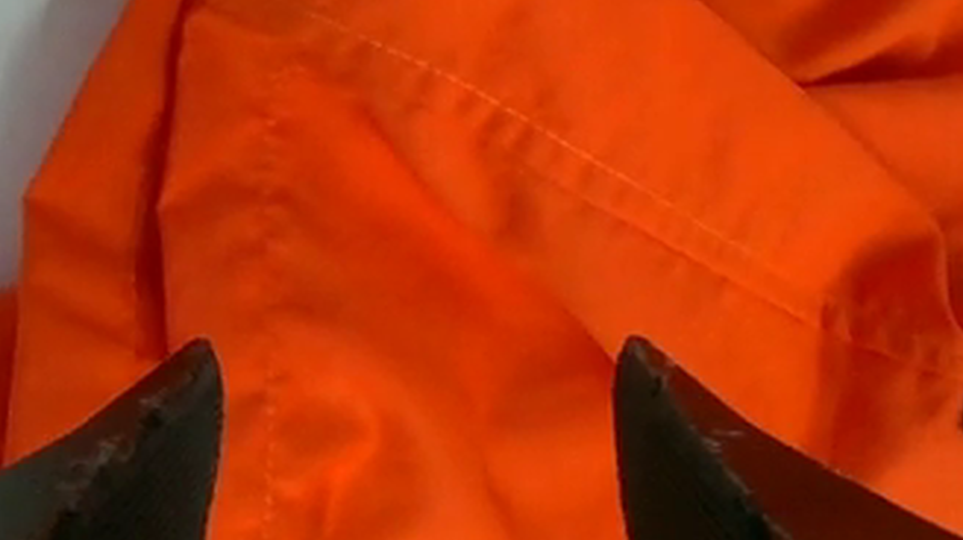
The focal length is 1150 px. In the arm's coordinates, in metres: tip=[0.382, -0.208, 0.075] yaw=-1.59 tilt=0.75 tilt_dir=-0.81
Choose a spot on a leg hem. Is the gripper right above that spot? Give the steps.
Leg hem: at (218, 215)
Where the gripper would land: (212, 216)
Offset right in the picture ≈ 0.001 m
Offset up in the picture ≈ -0.001 m
Picture right, in the arm's axes = (cos(yaw), sin(yaw)) = (cos(-1.59), sin(-1.59)) = (-0.019, -1.000)
Picture up, in the arm's axes = (-sin(yaw), cos(yaw)) = (1.000, -0.019)
Move = offset right * picture right + offset up * picture up = 0.001 * (-0.019, -1.000) + (-0.001) * (1.000, -0.019) = (-0.001, -0.001) m
Target = tip + move = (0.382, -0.208) + (-0.001, -0.001) = (0.381, -0.209) m
Distance to move = sqrt((-0.001)^2 + (-0.001)^2) = 0.001 m
Lined up (within 0.02 m)? 0.001 < 0.02, so yes
